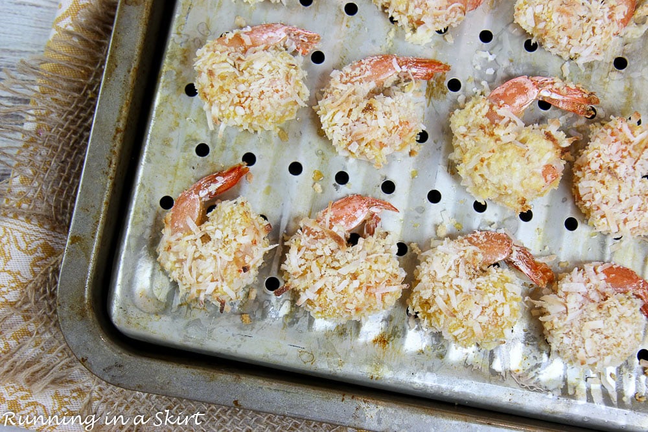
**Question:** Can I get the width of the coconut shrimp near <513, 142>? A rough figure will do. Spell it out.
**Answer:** forty-eight millimetres

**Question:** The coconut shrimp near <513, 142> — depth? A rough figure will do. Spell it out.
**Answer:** two hundred sixty-two millimetres

